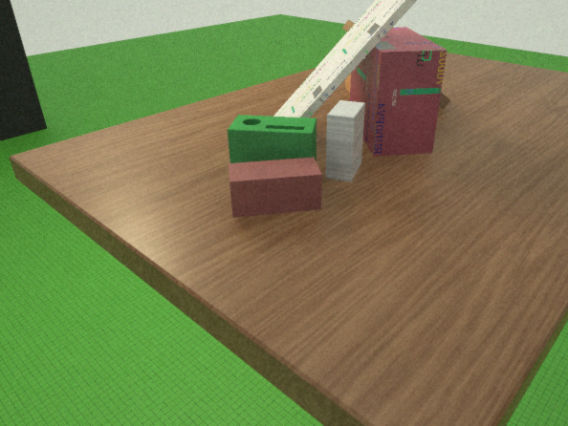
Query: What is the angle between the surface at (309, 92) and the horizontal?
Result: 48°
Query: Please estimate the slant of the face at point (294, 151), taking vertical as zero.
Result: 0°
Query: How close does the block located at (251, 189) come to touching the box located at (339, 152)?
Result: 2.7 cm
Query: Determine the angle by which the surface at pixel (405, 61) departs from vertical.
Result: 0°
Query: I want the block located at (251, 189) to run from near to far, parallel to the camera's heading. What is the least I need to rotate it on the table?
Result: 83°
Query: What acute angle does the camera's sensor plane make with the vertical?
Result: 32°
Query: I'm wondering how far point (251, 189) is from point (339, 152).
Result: 10.1 cm
